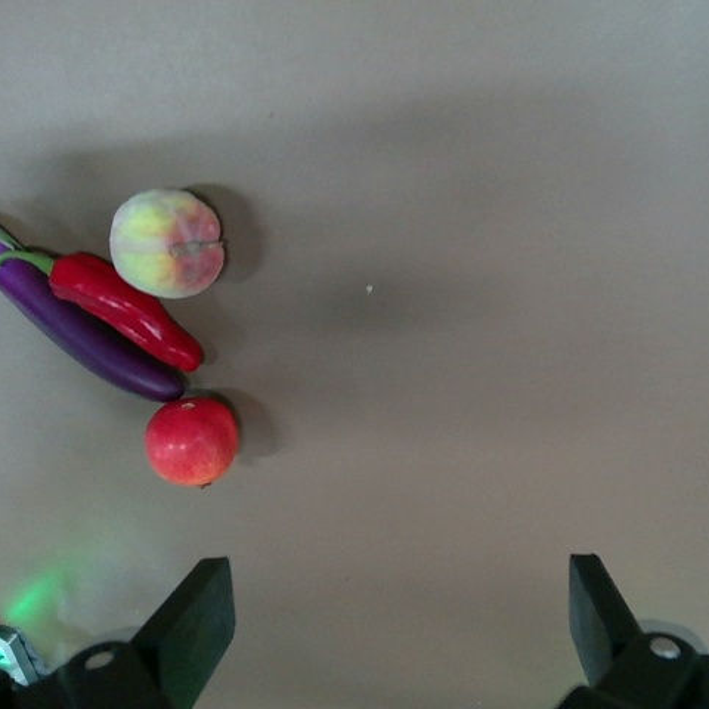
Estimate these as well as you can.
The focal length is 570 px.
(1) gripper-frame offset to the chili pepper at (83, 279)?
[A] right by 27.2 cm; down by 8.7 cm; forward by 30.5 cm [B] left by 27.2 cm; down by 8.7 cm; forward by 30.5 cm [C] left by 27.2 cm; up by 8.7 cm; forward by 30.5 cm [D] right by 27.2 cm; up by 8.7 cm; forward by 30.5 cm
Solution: C
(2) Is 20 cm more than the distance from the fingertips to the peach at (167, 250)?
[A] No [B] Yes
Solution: A
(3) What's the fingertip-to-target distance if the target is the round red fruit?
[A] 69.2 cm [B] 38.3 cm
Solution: B
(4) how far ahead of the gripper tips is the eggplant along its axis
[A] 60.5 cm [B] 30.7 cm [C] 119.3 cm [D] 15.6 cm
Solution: B
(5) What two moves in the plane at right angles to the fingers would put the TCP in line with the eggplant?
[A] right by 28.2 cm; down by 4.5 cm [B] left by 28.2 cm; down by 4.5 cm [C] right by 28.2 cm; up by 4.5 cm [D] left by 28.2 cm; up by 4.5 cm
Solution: D
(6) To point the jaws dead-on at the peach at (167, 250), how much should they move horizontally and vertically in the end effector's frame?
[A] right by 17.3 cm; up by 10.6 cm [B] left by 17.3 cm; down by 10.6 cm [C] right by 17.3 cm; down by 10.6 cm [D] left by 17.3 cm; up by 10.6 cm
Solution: D
